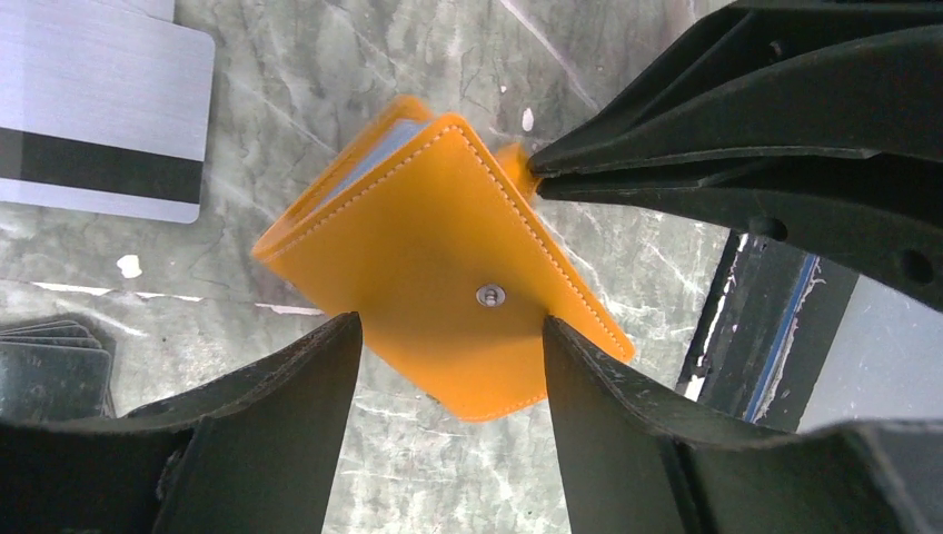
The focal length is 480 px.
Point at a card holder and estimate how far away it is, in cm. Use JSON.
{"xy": [414, 245], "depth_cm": 13.4}
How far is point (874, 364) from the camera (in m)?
0.345
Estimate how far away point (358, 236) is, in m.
0.132
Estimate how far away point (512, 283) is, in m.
0.143
